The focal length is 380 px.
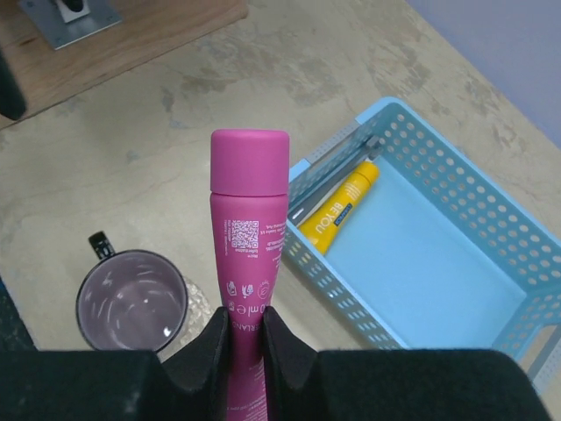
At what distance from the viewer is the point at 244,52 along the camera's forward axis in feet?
1.779

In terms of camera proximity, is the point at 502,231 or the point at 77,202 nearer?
the point at 77,202

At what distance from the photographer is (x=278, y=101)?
519mm

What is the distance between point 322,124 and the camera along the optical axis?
1.700 feet

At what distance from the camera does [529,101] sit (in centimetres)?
58.5

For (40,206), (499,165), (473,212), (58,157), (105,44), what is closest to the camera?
(40,206)

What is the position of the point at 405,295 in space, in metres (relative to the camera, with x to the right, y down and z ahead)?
(0.141, 0.096, 0.442)

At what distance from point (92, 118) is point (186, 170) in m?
0.136

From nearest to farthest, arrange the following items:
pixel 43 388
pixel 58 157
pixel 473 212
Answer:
pixel 43 388 < pixel 58 157 < pixel 473 212

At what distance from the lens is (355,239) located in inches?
17.93

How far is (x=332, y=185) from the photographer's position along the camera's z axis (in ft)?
1.521

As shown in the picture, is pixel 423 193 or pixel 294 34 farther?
pixel 294 34

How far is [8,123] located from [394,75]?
52.3 centimetres

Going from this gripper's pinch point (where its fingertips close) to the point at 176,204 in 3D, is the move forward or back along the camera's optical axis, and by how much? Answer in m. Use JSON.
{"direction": "forward", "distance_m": 0.288}

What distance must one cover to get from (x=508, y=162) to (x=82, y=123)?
1.879 ft

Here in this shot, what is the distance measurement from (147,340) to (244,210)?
292 millimetres

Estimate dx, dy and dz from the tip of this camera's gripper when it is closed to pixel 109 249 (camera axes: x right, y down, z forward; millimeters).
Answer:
(-138, -4, 179)

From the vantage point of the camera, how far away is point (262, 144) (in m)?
0.127

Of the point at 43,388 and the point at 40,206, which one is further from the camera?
the point at 40,206

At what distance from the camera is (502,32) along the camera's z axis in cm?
56.8

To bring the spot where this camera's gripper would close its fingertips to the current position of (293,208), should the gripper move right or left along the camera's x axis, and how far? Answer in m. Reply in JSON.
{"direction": "right", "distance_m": 0.027}

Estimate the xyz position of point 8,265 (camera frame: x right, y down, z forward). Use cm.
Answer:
(-28.3, 5.7, 37.2)

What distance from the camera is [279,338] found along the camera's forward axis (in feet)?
0.333

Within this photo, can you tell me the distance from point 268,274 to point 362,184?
0.342m

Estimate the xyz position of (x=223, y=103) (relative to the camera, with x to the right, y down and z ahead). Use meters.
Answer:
(-0.076, -0.142, 0.502)

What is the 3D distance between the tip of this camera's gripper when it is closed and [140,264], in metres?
0.222

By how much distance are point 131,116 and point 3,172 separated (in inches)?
6.31
